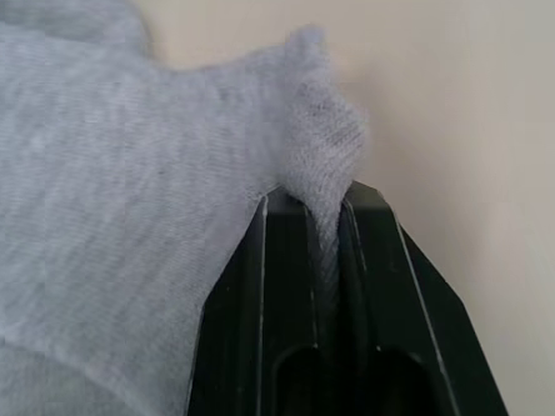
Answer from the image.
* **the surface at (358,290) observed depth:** 63 mm
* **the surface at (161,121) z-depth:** 105 mm
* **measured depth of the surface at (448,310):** 62 mm
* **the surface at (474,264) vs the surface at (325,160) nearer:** The surface at (325,160)
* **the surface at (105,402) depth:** 87 mm
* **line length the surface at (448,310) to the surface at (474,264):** 41 mm
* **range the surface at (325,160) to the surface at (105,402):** 56 mm
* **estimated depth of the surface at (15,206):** 106 mm
